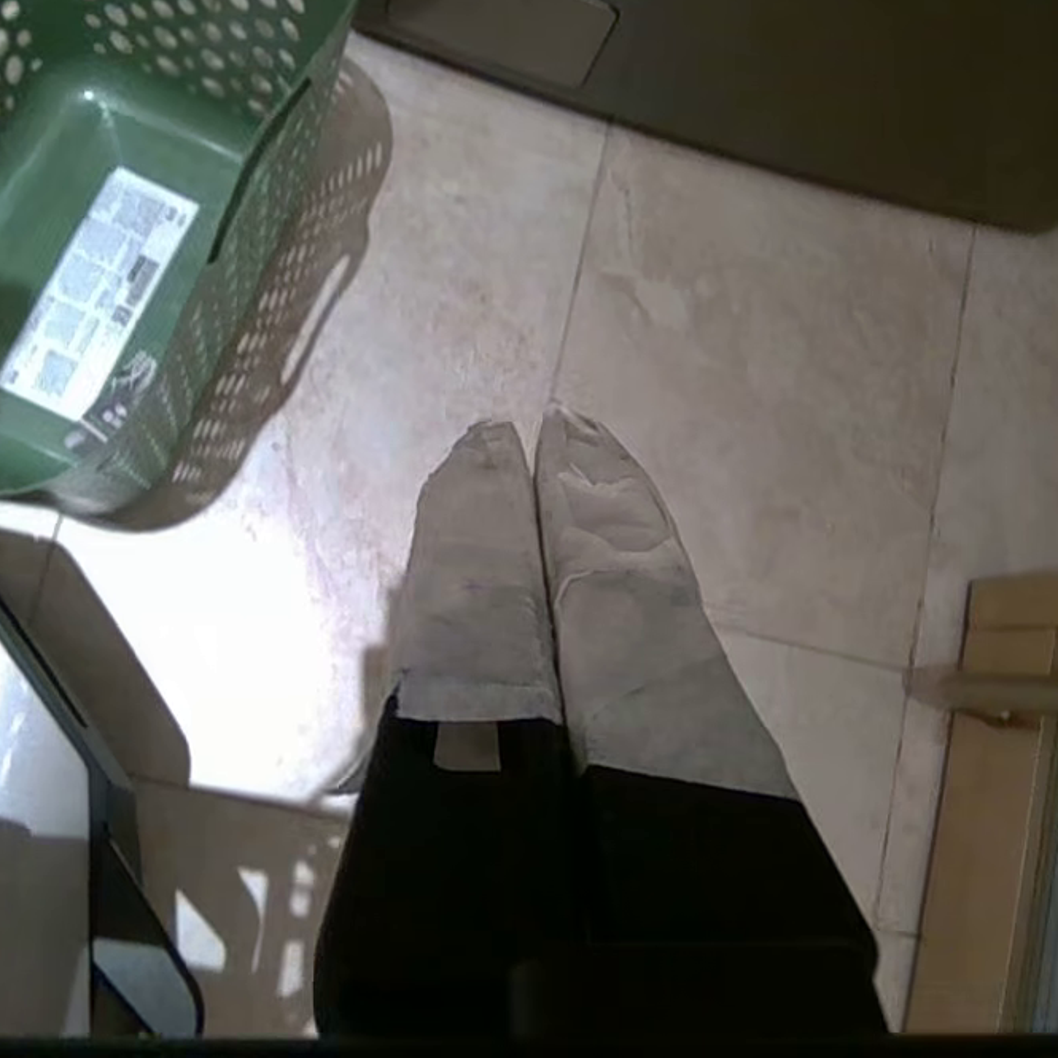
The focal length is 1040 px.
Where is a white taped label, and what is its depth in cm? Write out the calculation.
Position in the image: (112, 264)
Edge pixels: (38, 404), (155, 185)
Span in pixels = √((155 − 38)² + (404 − 185)²) = 248 px
Actual span ≈ 19.2 cm
Depth = focal length × actual span ÷ span in pixels = 1040 × 19.2 ÷ 248 = 80.5 cm
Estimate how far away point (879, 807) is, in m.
0.814
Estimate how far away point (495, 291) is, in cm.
83.9
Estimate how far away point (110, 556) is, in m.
0.753
